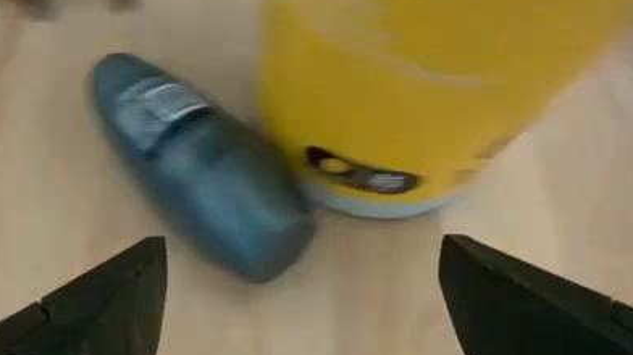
(1) Estimate the camera's range to the dark grey mini bottle at [202, 189].
A) 10.9 centimetres
B) 16.7 centimetres
Solution: B
(2) Which is at a greater distance from the camera, pixel [414, 12] or pixel [402, 194]?
A) pixel [414, 12]
B) pixel [402, 194]
Solution: B
(3) Distance from pixel [46, 233] to the dark grey mini bottle at [202, 189]?
A) 2.6 centimetres
B) 4.4 centimetres
C) 12.6 centimetres
D) 7.4 centimetres
Solution: D
(4) How far into the scene is pixel [86, 187], counting from the camera?
A) 20.1 centimetres
B) 41.2 centimetres
C) 84.1 centimetres
Solution: A
(5) What's the range from the camera to pixel [108, 142]?
A) 21.1 centimetres
B) 10.4 centimetres
C) 42.9 centimetres
D) 87.3 centimetres
Solution: A
